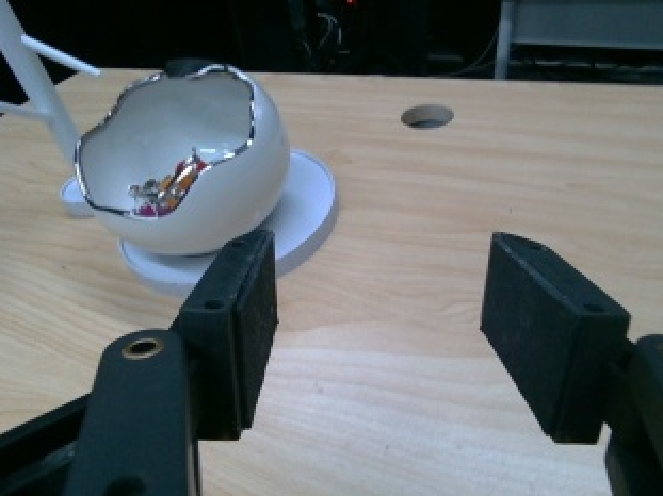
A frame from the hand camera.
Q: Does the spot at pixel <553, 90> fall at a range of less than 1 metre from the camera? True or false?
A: True
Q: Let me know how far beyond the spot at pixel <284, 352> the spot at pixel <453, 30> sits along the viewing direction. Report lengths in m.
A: About 1.757 metres
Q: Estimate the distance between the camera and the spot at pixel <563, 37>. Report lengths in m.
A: About 1.478 metres
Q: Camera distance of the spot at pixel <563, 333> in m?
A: About 0.072 metres
